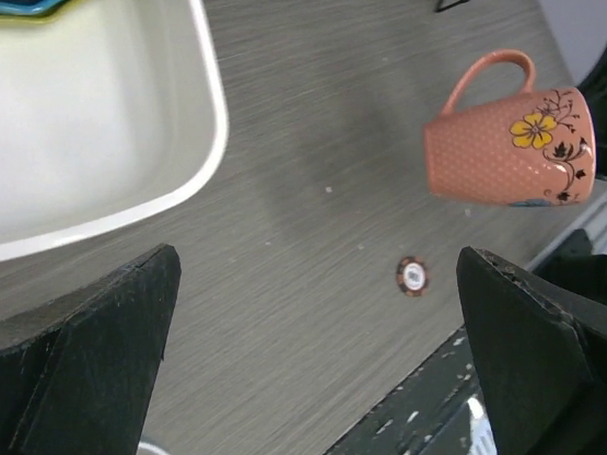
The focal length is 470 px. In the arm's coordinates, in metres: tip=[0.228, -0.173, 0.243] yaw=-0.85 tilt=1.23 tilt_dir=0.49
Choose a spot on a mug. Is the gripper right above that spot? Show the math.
Mug: pixel (509, 148)
Where the gripper would land: (153, 297)
Error right in the image ≈ 0.166 m
Error up in the image ≈ 0.087 m
Image right, in the arm's axes = (cos(yaw), sin(yaw)) = (cos(-0.85), sin(-0.85)) = (0.660, -0.751)
Image up, in the arm's axes = (-sin(yaw), cos(yaw)) = (0.751, 0.660)
Move = error right · image right + error up · image up = 0.166 · (0.660, -0.751) + 0.087 · (0.751, 0.660) = (0.175, -0.067) m
Target = tip + move = (0.228, -0.173) + (0.175, -0.067) = (0.403, -0.240) m
Length of the move = √(0.175² + (-0.067)²) = 0.187 m
Lined up (within 0.02 m)? 0.187 ≥ 0.02, so no
